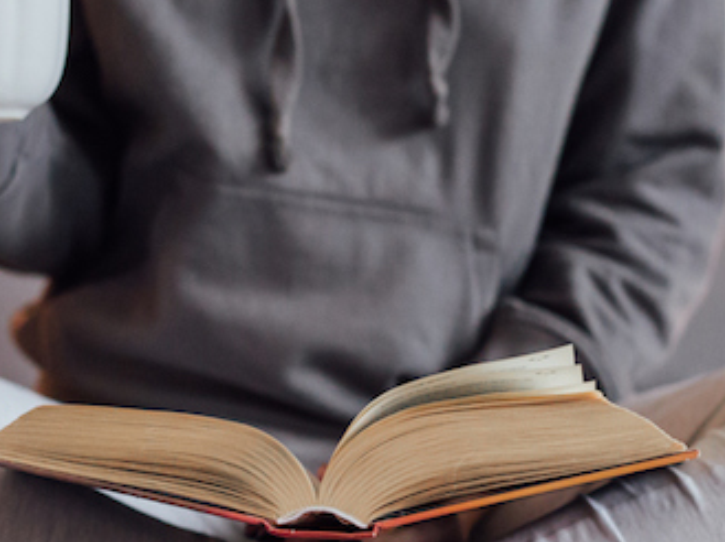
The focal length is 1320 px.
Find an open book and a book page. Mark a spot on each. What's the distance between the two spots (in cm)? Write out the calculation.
Open book: at (364, 465), depth ~ 50.1 cm
Book page: at (483, 450), depth ~ 48.6 cm
Difference across the image ~ 4.4 cm
Depth difference = 50.1 - 48.6 = 1.5 cm
Distance = sqrt(difference across the image**2 + depth difference**2) = sqrt(4.4**2 + 1.5**2) = 4.6 cm
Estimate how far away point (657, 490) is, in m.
0.566
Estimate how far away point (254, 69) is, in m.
0.756
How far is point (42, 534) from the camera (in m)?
0.558
